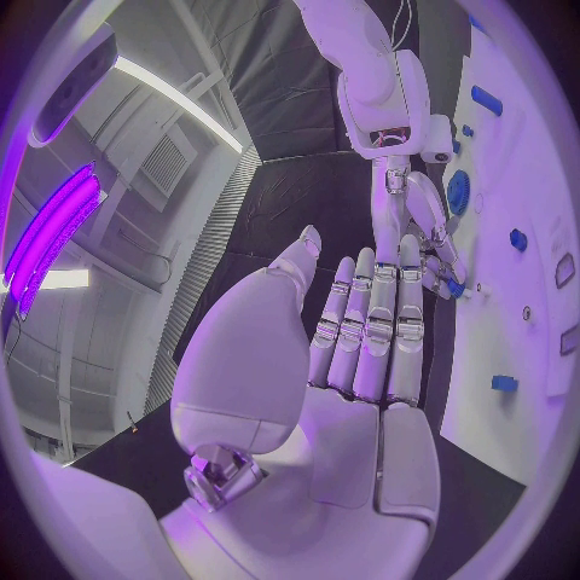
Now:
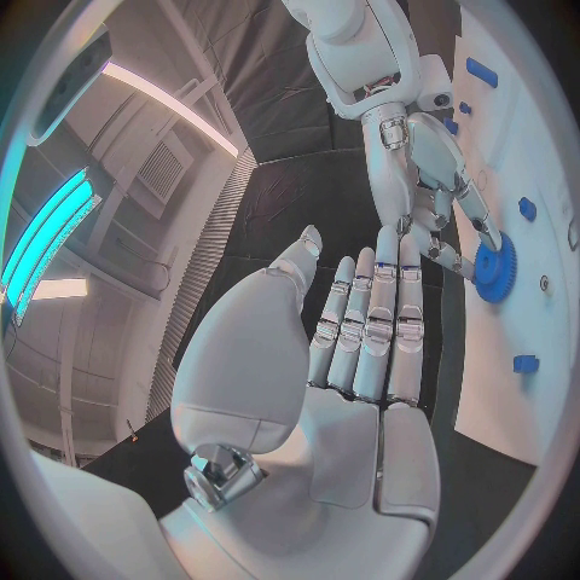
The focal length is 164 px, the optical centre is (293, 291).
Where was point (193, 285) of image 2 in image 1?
[195, 280]
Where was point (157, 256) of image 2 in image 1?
[159, 249]
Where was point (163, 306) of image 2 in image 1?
[164, 299]
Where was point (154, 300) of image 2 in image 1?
[154, 292]
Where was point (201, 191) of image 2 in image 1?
[204, 186]
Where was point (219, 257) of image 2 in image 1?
[221, 254]
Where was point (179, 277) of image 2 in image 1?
[180, 271]
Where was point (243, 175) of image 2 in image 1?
[247, 172]
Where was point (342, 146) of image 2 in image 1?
[346, 149]
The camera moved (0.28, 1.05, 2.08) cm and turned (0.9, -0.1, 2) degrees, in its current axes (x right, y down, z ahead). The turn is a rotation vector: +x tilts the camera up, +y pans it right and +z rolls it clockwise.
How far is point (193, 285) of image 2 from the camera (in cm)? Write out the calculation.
In image 1: (195, 280)
Lens distortion: too large to triangulate
Estimated depth: about 125.5 cm
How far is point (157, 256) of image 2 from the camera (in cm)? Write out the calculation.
In image 1: (159, 249)
Lens distortion: too large to triangulate
Estimated depth: about 160.0 cm
